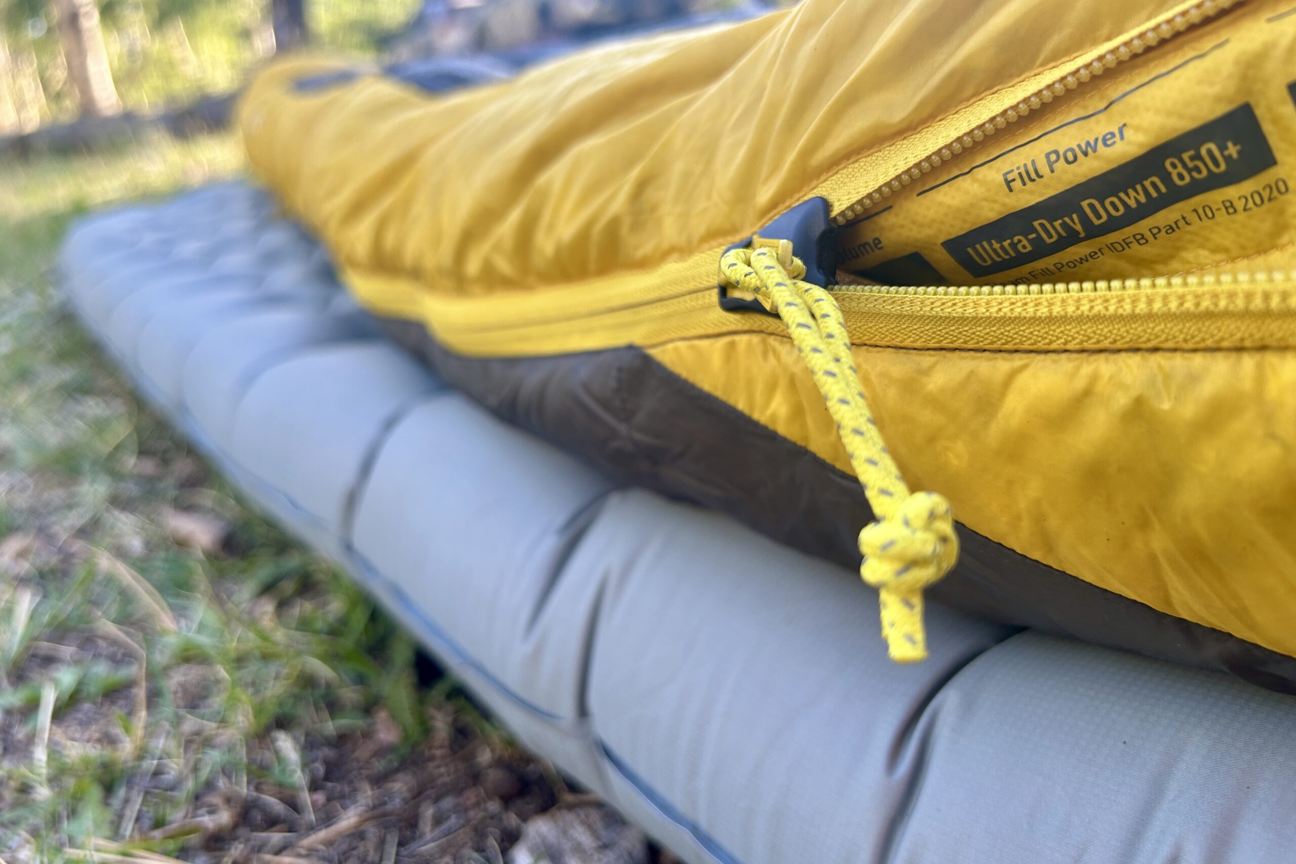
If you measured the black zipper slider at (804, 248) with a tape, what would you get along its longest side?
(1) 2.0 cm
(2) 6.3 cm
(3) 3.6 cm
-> (1)
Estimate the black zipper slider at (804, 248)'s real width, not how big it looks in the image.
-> 1.2 cm
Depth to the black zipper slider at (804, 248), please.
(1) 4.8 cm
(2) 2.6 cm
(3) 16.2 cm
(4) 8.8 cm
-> (3)
